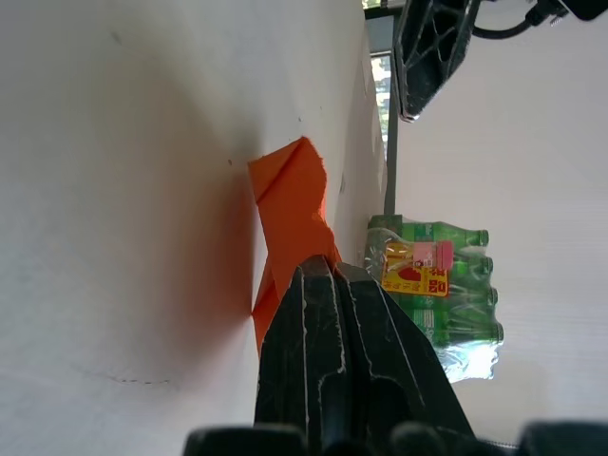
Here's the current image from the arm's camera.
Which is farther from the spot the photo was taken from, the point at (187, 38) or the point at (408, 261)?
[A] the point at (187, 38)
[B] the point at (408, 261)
B
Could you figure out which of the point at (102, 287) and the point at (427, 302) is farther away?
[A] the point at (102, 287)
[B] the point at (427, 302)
B
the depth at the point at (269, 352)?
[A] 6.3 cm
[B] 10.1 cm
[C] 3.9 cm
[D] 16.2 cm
A
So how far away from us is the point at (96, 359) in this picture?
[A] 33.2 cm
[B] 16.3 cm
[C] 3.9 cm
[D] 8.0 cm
D
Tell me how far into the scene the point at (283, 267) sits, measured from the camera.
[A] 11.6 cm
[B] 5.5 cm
A
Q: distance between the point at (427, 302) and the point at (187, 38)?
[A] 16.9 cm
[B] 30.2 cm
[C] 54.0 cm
B
